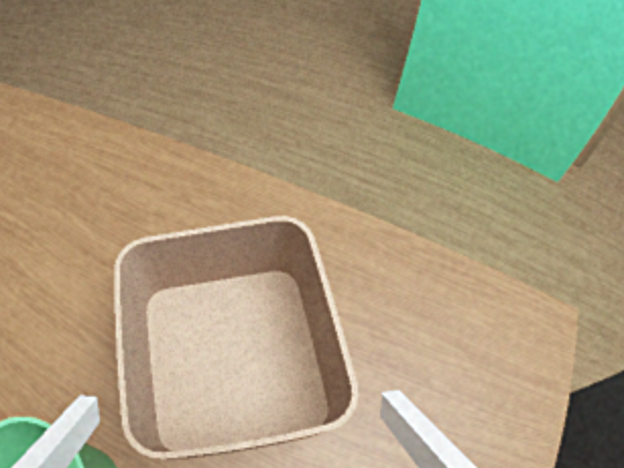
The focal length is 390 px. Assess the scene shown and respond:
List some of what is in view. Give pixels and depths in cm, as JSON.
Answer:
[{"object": "bin", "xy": [228, 340], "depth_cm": 31.2}]

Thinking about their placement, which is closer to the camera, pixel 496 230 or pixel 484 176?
pixel 496 230

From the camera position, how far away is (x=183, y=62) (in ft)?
5.161

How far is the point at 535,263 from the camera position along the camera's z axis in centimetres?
120.6

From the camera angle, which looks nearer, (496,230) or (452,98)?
(496,230)

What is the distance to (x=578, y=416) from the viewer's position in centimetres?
48.8

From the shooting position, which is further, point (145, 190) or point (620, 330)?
point (620, 330)

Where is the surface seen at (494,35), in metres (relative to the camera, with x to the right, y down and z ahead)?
(0.640, -0.637, 1.109)

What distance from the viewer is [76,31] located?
5.613 ft

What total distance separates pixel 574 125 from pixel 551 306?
3.964ft

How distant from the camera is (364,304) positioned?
0.349 metres

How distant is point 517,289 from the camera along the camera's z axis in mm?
376

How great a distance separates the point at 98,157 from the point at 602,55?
4.740 feet

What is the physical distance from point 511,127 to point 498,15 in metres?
0.444

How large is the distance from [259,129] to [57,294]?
1.151m

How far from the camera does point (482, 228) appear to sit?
1252mm

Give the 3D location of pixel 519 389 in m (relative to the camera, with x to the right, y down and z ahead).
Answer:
(0.202, 0.144, 0.320)

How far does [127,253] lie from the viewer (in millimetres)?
254
